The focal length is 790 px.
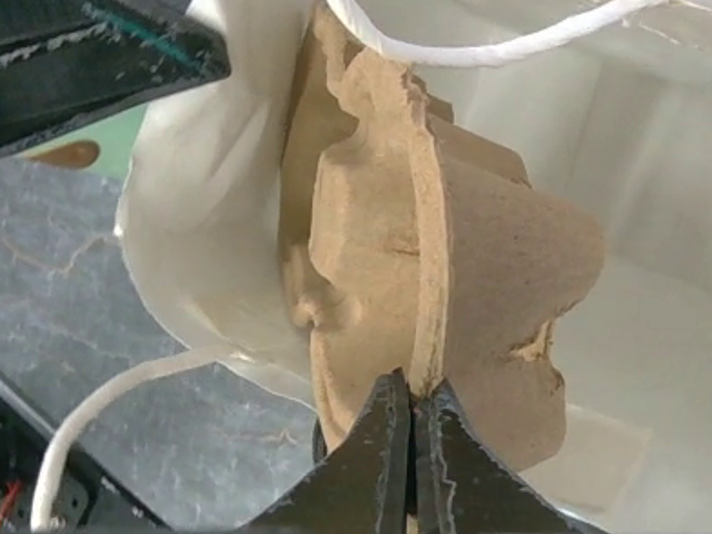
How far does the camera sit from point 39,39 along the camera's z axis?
0.224 m

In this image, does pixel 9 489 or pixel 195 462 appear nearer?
pixel 195 462

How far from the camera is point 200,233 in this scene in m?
0.274

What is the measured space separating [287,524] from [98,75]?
0.187m

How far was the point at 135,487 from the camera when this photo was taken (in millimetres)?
582

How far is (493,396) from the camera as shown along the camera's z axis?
158 millimetres

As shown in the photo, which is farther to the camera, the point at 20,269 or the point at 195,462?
the point at 20,269

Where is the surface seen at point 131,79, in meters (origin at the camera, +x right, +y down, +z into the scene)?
(-0.065, -0.055, 0.238)

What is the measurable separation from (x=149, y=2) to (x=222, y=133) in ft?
0.154

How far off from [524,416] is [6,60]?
16.7 centimetres

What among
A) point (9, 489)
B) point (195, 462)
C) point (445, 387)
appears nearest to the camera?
point (445, 387)

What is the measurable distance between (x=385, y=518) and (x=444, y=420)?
3.4 centimetres

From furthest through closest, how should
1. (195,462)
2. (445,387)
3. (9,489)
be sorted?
(9,489)
(195,462)
(445,387)

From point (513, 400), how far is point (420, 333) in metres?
0.044

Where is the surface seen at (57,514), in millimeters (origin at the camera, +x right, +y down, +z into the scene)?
(-225, 189, 606)

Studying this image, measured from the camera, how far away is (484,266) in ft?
0.462

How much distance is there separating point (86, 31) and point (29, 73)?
20mm

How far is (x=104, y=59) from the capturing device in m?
0.233

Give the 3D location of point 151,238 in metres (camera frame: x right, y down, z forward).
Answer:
(-0.067, -0.009, 0.268)

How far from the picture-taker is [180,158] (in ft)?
0.861

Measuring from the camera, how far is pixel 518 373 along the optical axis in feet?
0.547

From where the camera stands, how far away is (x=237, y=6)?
24.5cm
